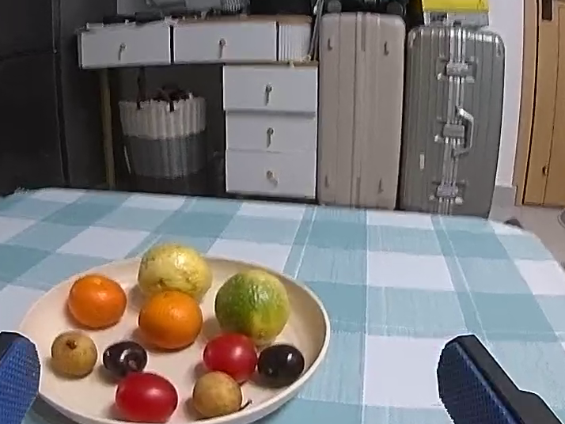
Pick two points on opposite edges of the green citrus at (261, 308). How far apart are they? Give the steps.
True span ≈ 4.7 cm
Opposite edges: (219, 288), (287, 321)
Span in the image = √((287 - 219)² + (321 - 288)²) = 76 px
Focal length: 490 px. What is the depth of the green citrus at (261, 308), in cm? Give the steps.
Distance = focal length × true span / span in the image = 490 × 4.7 / 76 = 30.3 cm
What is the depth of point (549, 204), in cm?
193.3
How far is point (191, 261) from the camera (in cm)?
34.1
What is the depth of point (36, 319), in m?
0.301
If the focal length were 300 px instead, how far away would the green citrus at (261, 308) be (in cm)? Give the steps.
Distance = focal length × true span / span in the image = 300 × 4.7 / 76 = 18.6 cm
